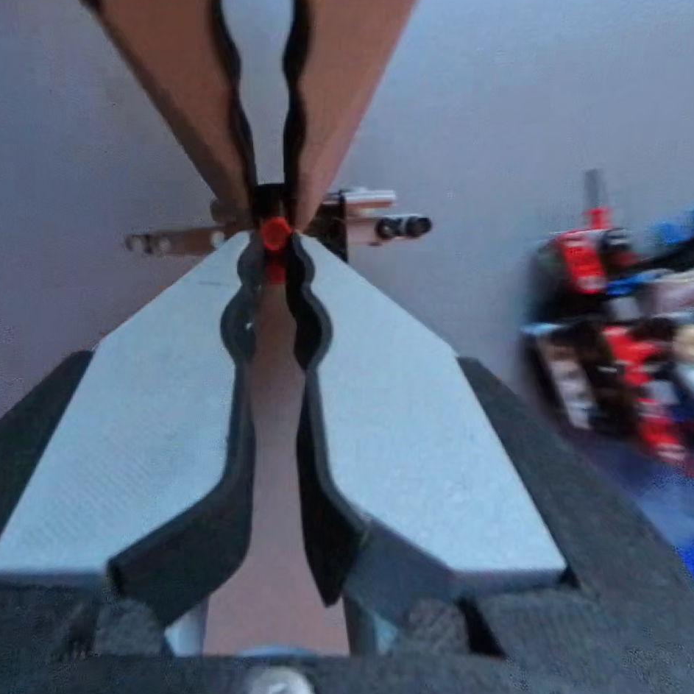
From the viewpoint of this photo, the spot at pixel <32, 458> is 2.9 in away.
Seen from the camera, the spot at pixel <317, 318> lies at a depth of 4.1 in.
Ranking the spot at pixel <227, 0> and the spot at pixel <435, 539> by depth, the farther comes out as the spot at pixel <227, 0>.
